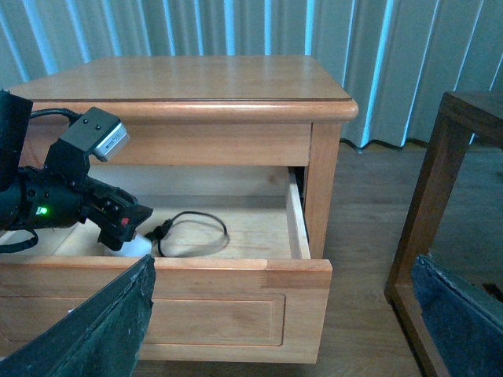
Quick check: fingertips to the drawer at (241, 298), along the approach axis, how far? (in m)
0.122
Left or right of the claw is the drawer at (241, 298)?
left
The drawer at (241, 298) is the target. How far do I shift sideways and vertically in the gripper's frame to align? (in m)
0.018 to the left, then 0.156 down
